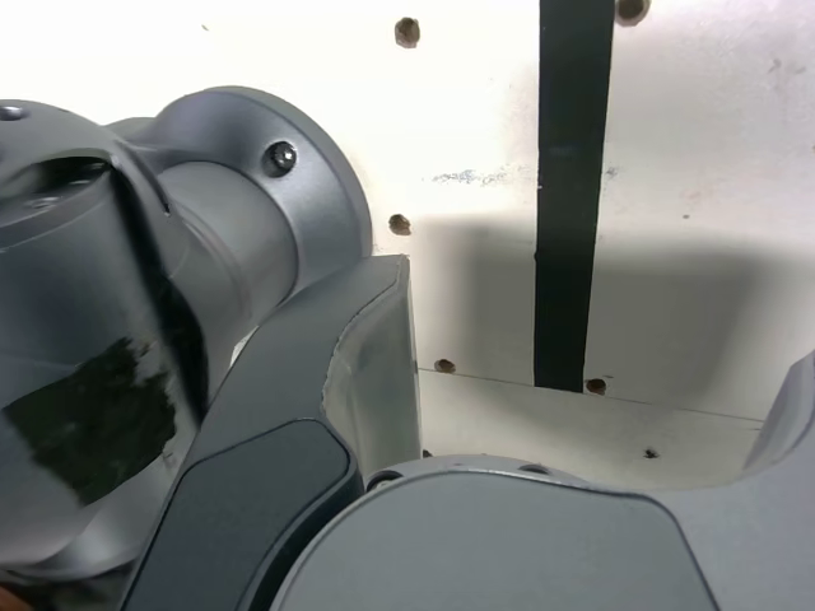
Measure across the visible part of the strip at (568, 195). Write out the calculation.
Real span: about 2.0 cm
Opposite edges: (537, 194), (599, 196)
Span in pixels = sqrt((599 - 537)^2 + (196 - 194)^2) = 62 px
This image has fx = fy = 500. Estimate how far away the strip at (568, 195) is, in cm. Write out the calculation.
Distance = focal length * real span / span in pixels = 500 * 2.0 / 62 = 16.1 cm
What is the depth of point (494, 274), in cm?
19.2
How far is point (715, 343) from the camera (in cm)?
17.6
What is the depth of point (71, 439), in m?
0.115
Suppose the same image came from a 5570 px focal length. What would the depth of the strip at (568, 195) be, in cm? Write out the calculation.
Distance = focal length * real span / span in pixels = 5570 * 2.0 / 62 = 179.7 cm
